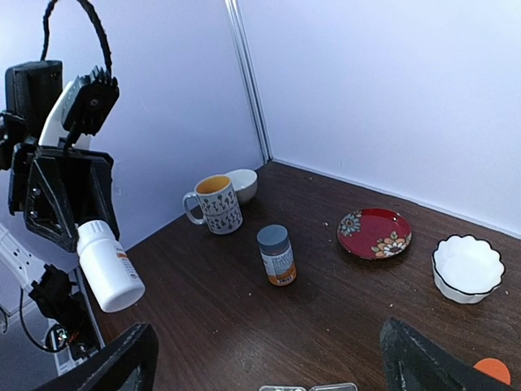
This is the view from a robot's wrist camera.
If the photo were cut along a vertical line running between the pill bottle at pixel (272, 238) and the white bottle at pixel (115, 281), which piece would hold the white bottle at pixel (115, 281), the left or right one? left
Tapping the white bottle at pixel (115, 281) on its right edge sends it which way, away from the centre or toward the centre of the image? away from the centre
